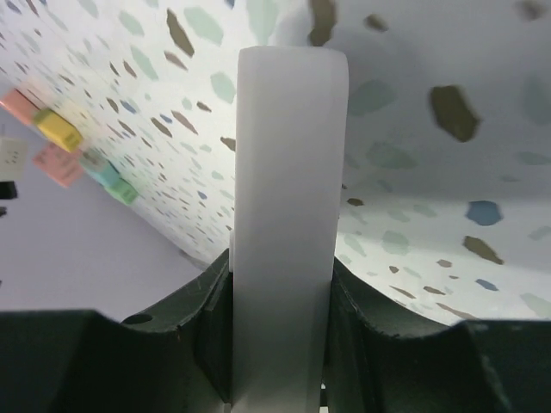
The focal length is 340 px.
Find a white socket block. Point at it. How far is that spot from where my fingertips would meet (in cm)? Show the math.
Where the fingertips would meet: at (279, 252), depth: about 14.9 cm
White socket block: at (291, 88), depth: about 8.0 cm
Ahead = object depth - fingertip depth = 8.0 - 14.9 = -6.9 cm
Right of the fingertips: about 0.4 cm
Down from the fingertips: about -4.7 cm
Total distance = sqrt(ahead^2 + right^2 + down^2) = sqrt((-6.9)^2 + 0.4^2 + (-4.7)^2) = 8.4 cm
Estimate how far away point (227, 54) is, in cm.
13.4
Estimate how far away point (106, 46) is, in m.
0.191
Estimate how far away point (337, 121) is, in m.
0.082
